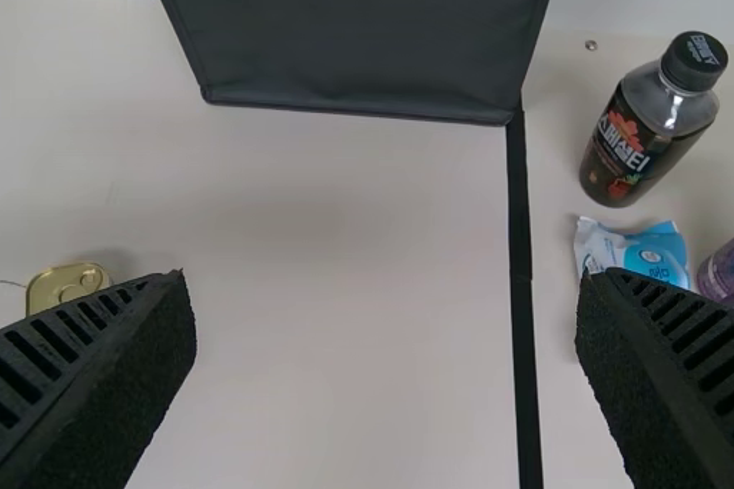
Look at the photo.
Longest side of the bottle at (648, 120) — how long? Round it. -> 0.16 m
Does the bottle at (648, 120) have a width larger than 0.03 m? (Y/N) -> Y
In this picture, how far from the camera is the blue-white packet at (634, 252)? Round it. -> 0.43 m
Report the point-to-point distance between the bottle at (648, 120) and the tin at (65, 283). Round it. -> 0.44 m
